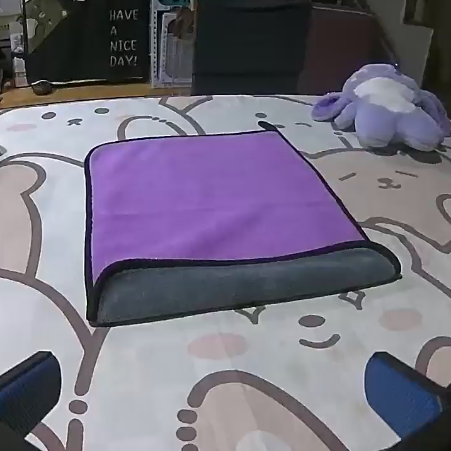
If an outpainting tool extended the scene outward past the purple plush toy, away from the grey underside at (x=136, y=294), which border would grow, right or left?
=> Right
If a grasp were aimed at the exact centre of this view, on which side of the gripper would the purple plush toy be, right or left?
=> Right
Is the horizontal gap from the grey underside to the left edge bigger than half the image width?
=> No
